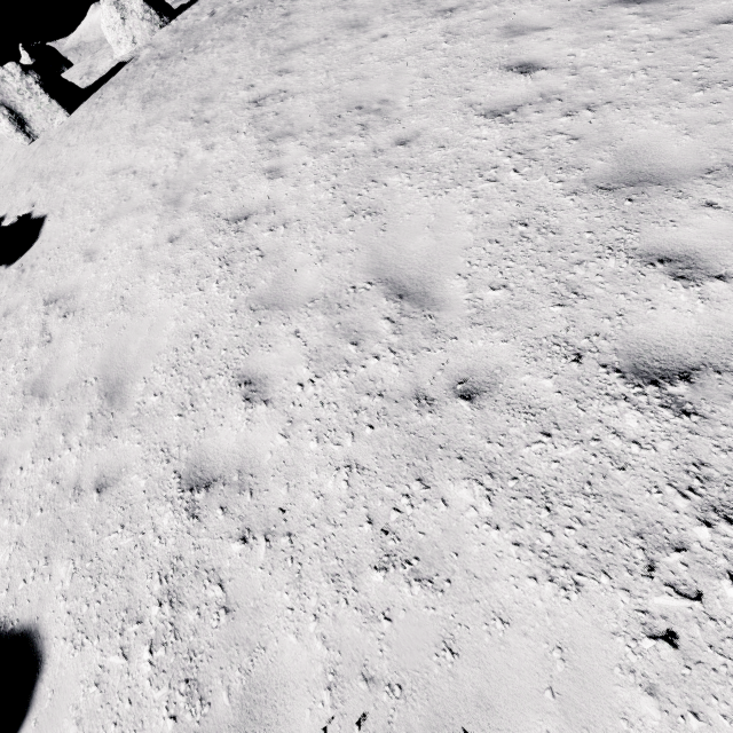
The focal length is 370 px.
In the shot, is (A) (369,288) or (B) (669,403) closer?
(B) (669,403)

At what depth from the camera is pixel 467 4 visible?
23.3 feet

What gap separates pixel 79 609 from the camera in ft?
11.4

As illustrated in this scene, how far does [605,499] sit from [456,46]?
755 cm

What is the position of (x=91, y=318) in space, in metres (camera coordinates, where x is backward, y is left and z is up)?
(-6.06, 4.55, 0.79)

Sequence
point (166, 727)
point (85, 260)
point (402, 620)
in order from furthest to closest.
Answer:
point (85, 260), point (166, 727), point (402, 620)

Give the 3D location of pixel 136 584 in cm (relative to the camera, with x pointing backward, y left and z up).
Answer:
(-339, 213, -202)

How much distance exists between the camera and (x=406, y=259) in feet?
13.8

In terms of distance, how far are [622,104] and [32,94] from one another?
1935 centimetres

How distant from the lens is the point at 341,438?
3.36 m

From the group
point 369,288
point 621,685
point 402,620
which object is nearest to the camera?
point 621,685

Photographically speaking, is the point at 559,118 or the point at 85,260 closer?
the point at 559,118

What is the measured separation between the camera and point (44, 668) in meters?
3.33

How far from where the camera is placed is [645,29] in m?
4.97

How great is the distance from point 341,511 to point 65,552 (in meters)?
3.20

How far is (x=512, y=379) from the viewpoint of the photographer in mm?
3090

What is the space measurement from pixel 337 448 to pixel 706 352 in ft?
9.72

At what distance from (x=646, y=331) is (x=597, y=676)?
2383 mm

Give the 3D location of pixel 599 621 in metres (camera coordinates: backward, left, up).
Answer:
(-2.18, -1.39, -1.52)

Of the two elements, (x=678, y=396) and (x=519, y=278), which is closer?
(x=678, y=396)

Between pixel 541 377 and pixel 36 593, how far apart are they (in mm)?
5384

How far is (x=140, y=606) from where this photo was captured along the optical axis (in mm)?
3277

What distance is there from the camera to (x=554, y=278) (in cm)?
343
